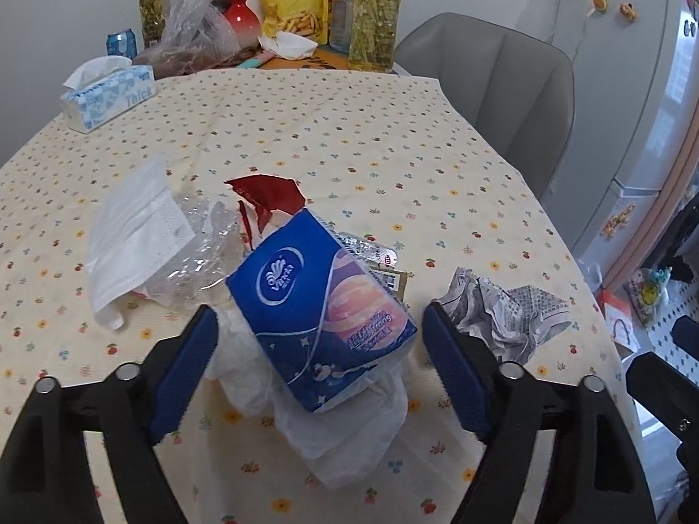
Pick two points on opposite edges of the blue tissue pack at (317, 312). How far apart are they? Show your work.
Real size: about 5.4 cm
Edges: (267, 355), (368, 269)
Size in the image = sqrt((368 - 267)^2 + (355 - 269)^2) = 133 px
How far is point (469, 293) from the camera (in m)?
0.122
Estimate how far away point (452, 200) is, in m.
0.262
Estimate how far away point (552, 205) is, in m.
0.984
